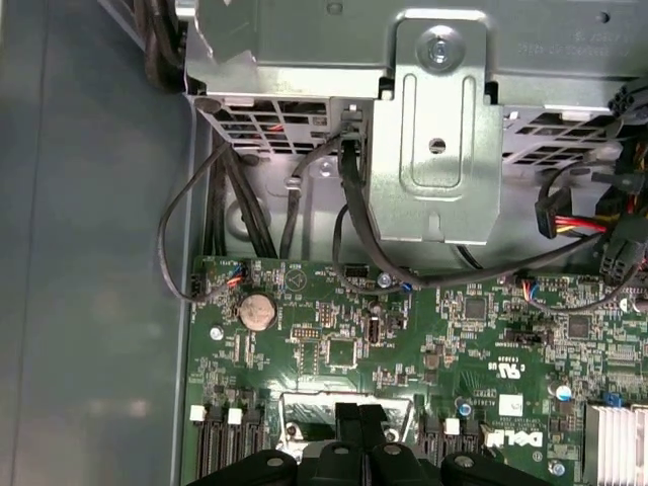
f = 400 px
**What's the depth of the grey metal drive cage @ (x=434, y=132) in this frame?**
14.8 cm.

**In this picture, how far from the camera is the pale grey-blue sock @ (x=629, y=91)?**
Pale grey-blue sock not found.

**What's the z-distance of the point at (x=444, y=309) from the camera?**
22.6 cm.

